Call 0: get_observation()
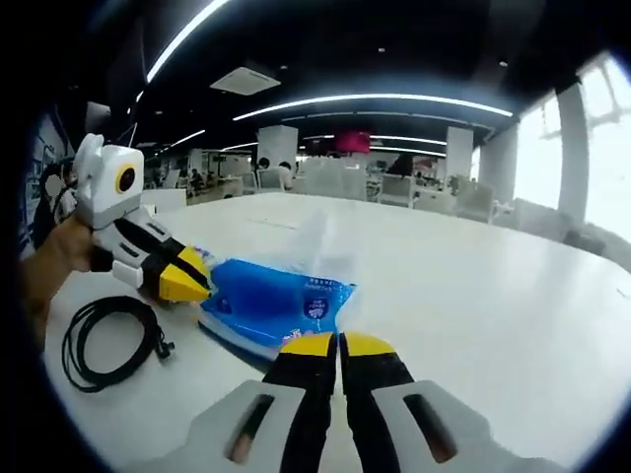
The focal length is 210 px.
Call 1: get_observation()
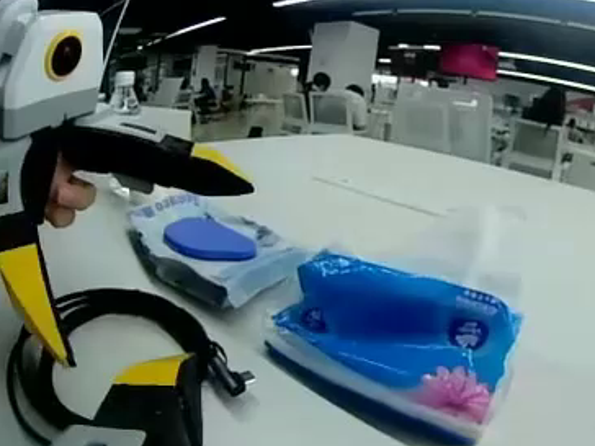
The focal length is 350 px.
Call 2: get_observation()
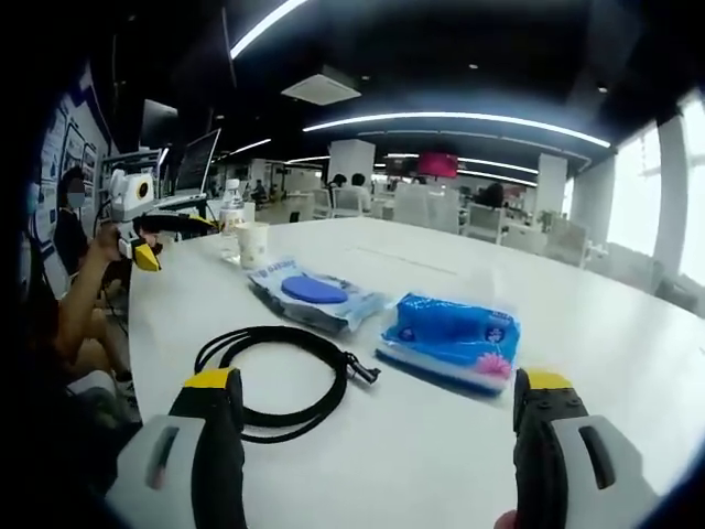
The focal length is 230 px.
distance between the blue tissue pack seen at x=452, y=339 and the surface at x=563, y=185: 6.1m
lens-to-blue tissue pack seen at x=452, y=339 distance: 0.2m
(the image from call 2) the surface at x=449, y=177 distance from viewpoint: 3.3m
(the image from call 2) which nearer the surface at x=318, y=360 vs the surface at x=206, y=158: the surface at x=318, y=360
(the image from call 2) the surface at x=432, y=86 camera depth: 2.7m
